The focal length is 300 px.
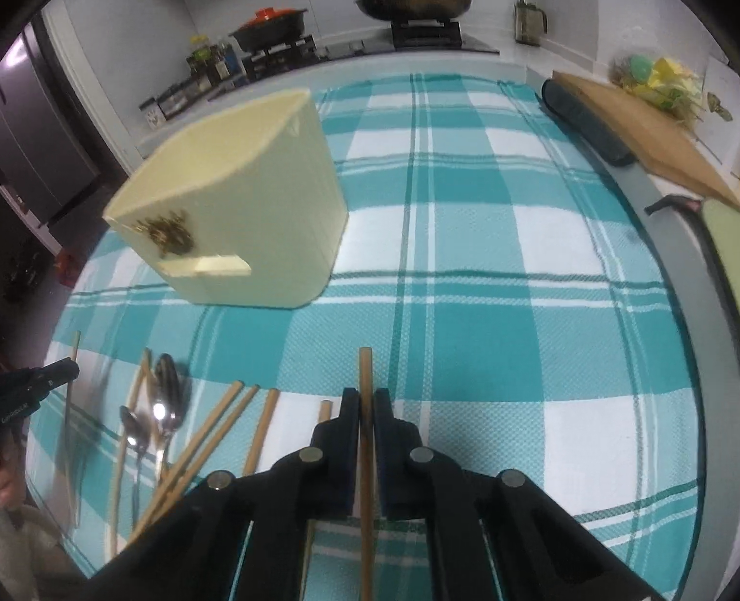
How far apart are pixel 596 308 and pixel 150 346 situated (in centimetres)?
39.3

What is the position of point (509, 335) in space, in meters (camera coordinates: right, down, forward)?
(0.093, 0.023, 0.181)

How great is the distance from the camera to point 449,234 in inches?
9.29

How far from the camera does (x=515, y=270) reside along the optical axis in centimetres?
20.7

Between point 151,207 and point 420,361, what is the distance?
0.193m

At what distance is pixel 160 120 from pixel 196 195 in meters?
0.856

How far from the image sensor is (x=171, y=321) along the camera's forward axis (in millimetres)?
242

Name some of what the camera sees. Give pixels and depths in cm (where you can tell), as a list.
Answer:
- chopsticks (202, 433): 17.1 cm
- wooden board (648, 128)
- spoons (163, 394): 17.8 cm
- dark roll (585, 124)

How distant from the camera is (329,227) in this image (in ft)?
0.745

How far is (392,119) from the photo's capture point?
37.7 centimetres

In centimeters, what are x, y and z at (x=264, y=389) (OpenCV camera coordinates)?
(-7.3, 6.1, 19.1)

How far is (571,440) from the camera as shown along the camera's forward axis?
13.5 centimetres

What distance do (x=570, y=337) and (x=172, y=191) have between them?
0.865ft

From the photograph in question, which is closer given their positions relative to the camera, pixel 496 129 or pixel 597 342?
pixel 597 342

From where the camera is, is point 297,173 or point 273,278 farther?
point 273,278

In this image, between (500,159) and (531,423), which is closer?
(531,423)

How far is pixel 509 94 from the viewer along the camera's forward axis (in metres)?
0.411

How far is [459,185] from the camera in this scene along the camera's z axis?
0.268 m
